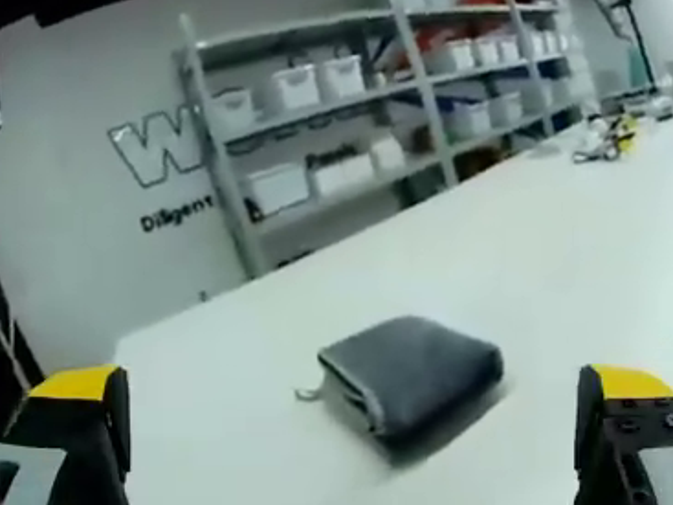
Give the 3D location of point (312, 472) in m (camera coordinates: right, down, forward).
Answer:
(-0.027, 0.240, 0.374)

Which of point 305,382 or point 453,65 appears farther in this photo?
point 453,65

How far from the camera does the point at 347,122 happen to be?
138.98 inches

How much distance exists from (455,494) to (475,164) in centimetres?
403.1

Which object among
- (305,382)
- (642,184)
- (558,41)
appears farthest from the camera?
(558,41)

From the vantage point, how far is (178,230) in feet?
10.189

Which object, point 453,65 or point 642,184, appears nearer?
point 642,184

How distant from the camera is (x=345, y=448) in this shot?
397 millimetres

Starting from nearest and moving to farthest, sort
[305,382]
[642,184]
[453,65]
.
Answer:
[305,382], [642,184], [453,65]

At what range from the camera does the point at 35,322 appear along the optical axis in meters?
2.530

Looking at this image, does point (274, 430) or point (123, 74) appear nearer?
point (274, 430)

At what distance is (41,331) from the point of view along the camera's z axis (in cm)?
255.8

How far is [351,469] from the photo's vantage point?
365 mm

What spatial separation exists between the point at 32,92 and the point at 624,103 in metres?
4.276

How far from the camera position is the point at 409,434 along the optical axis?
348 mm

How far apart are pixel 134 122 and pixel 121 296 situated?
1.469m

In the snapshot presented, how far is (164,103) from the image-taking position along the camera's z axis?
9.619ft

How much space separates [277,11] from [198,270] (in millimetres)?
2575

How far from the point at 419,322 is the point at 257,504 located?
11.98 inches

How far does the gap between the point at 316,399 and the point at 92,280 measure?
303.6 centimetres

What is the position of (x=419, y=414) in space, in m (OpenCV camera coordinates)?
(0.079, 0.160, 0.352)

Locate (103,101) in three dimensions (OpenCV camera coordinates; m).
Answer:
(-1.987, -1.197, 2.676)

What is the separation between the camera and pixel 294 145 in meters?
3.327
